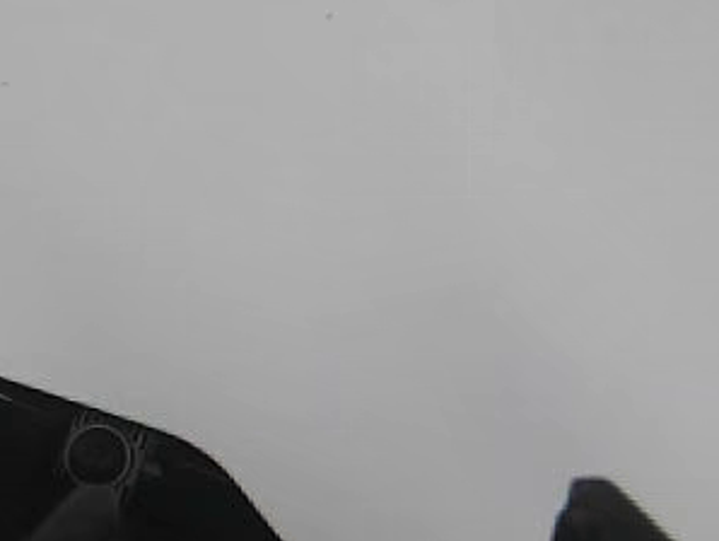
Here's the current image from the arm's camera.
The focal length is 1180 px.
the surface at (165, 56) distance from lens (metres): 0.363
the surface at (271, 520) camera range (metres): 0.349
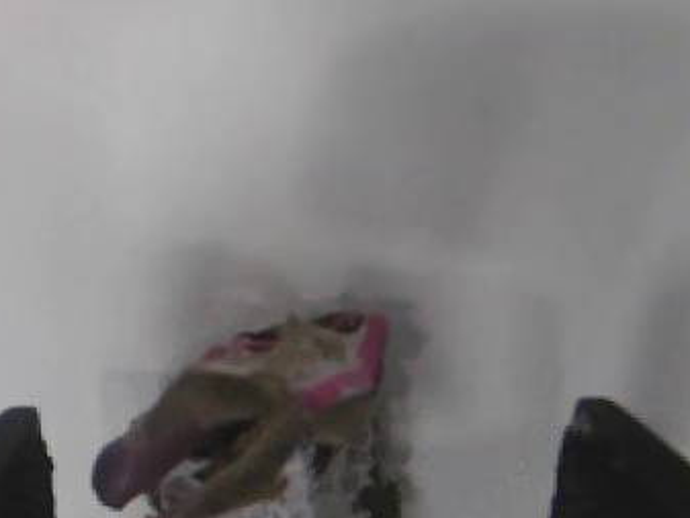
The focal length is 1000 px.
the surface at (365, 383) distance from lens (metres): 0.109
the surface at (191, 416) camera range (metres): 0.099
